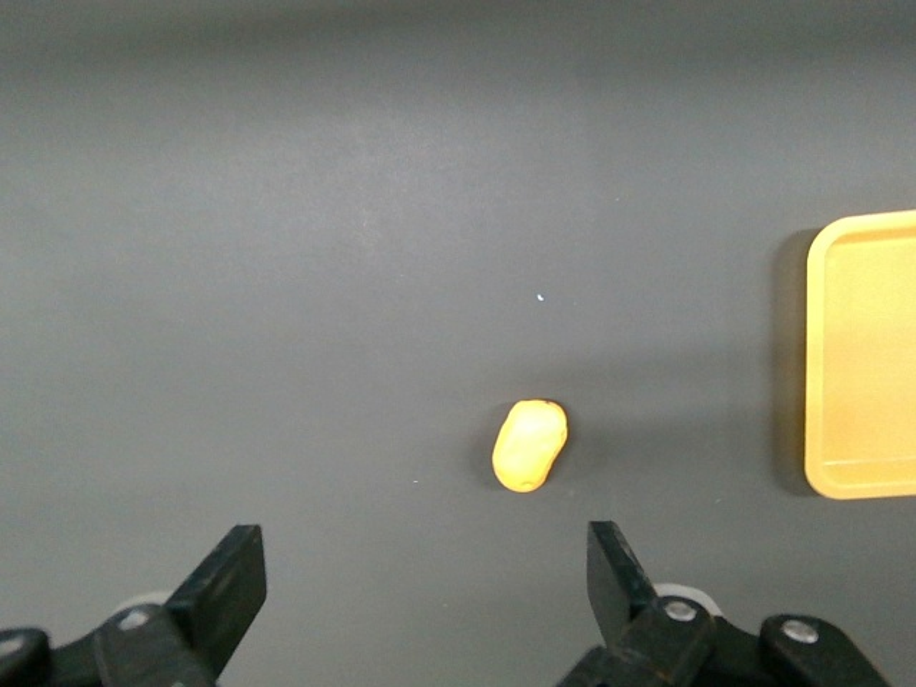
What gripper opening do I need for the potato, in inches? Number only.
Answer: 2.4
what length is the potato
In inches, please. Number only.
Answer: 3.8
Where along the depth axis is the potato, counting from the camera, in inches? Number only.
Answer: 20.8
